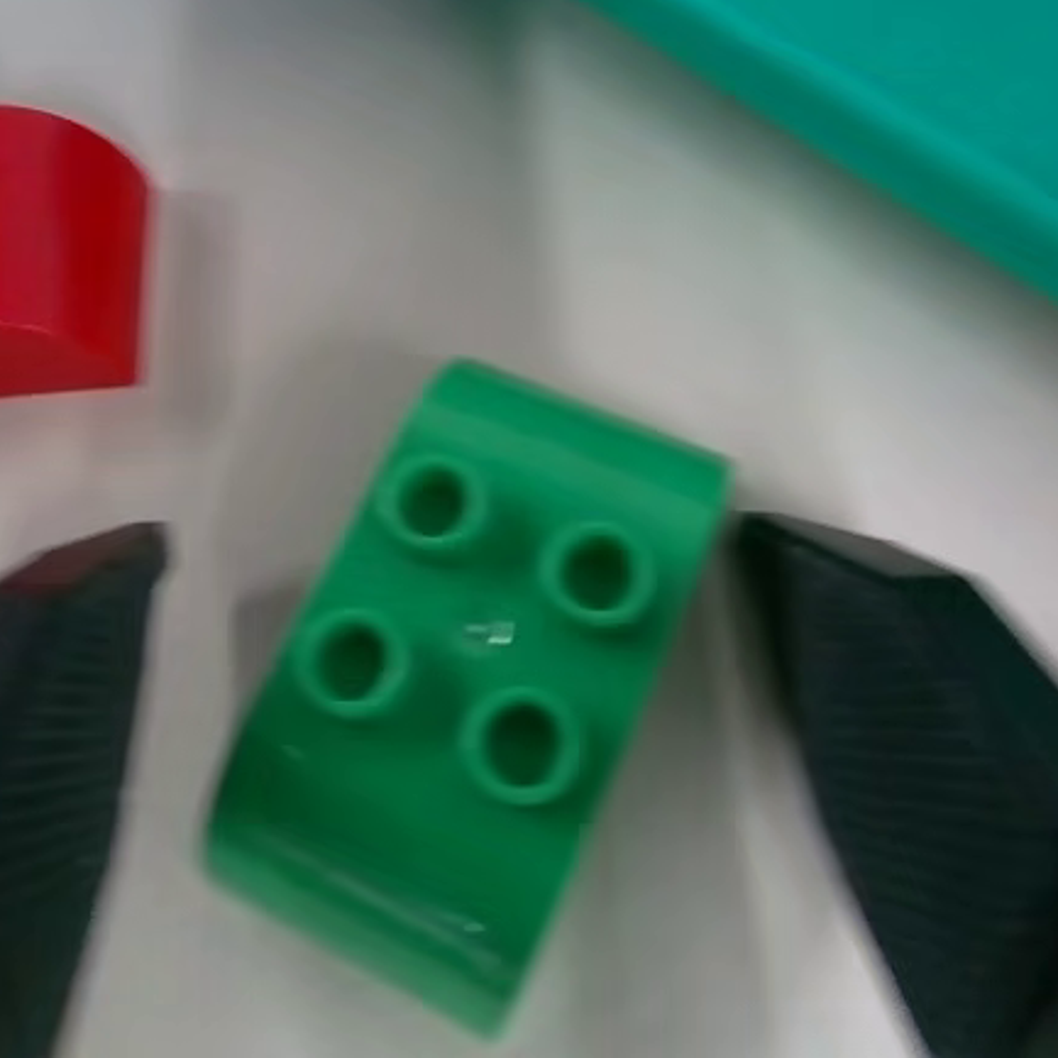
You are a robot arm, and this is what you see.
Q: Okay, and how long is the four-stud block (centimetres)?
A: approx. 5.4 centimeters
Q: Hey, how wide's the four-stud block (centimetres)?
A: approx. 3.1 centimeters
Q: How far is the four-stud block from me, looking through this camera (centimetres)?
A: approx. 8.3 centimeters
